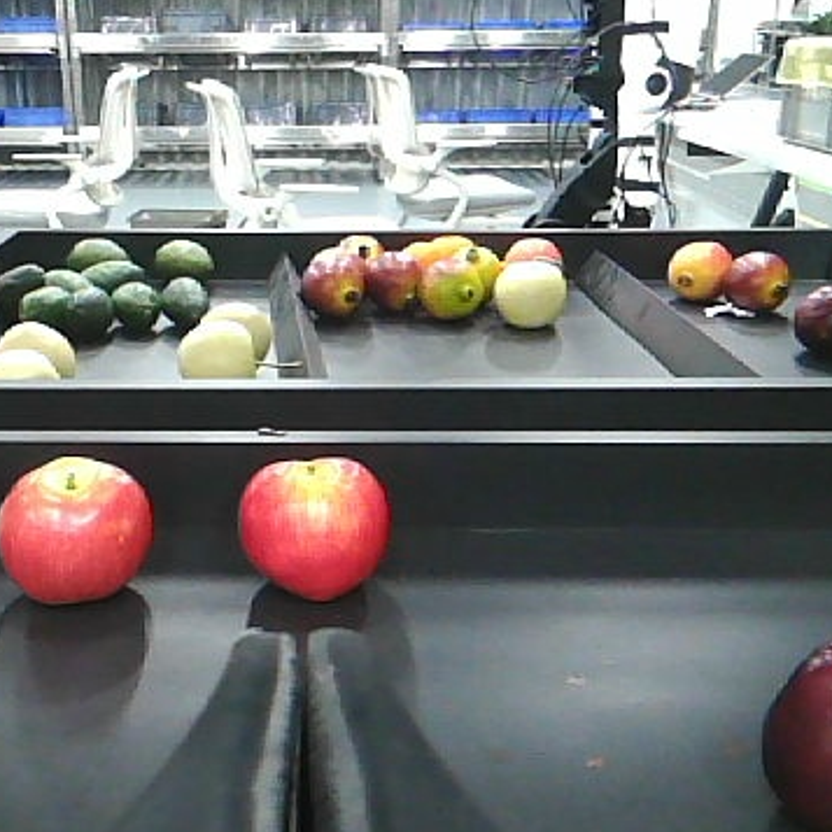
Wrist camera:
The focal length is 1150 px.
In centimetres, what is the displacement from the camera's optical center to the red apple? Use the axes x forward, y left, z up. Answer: (72.1, -1.3, -5.5)
